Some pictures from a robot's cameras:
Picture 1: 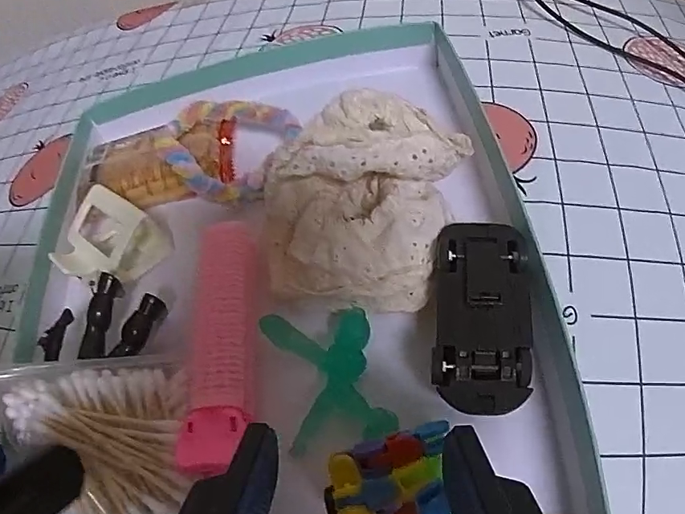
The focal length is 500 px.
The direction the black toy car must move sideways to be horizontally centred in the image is left.
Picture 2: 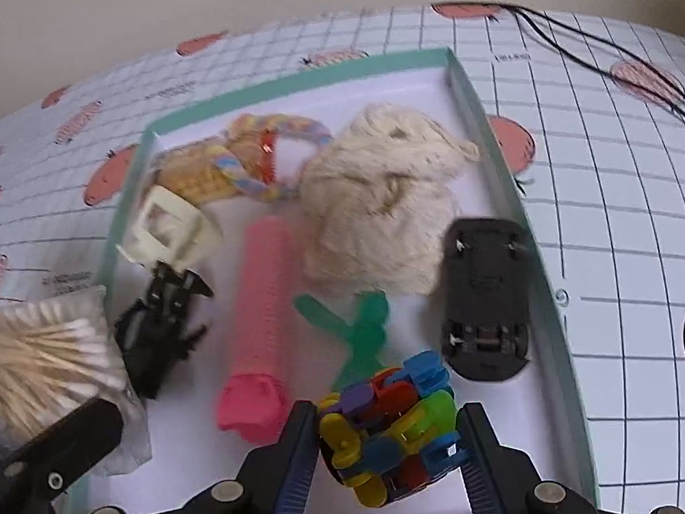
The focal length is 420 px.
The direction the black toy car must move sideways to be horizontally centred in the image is left.
